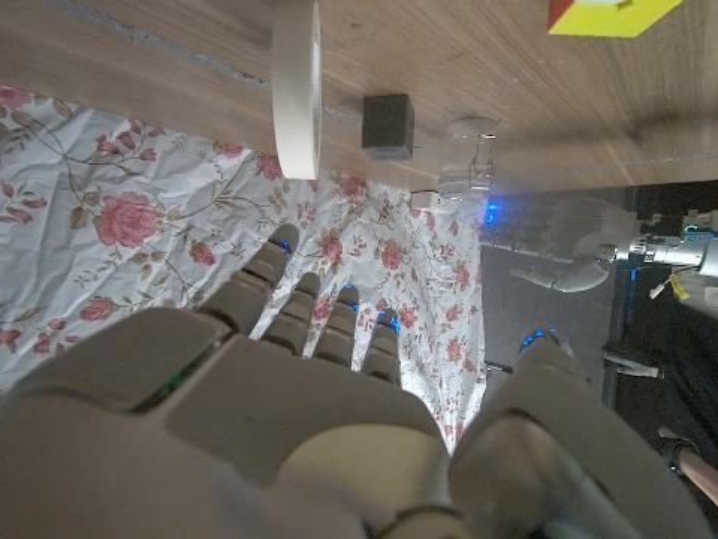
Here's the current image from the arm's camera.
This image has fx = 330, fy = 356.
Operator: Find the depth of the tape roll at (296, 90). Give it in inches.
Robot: The camera is 8.3 in from the tape roll at (296, 90).
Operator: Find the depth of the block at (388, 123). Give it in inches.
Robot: The camera is 15.2 in from the block at (388, 123).
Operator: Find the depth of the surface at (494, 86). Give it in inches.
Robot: The camera is 13.8 in from the surface at (494, 86).
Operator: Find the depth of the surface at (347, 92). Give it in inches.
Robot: The camera is 15.0 in from the surface at (347, 92).
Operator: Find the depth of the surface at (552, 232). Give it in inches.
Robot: The camera is 19.6 in from the surface at (552, 232).
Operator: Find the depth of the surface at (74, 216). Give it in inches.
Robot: The camera is 18.5 in from the surface at (74, 216).
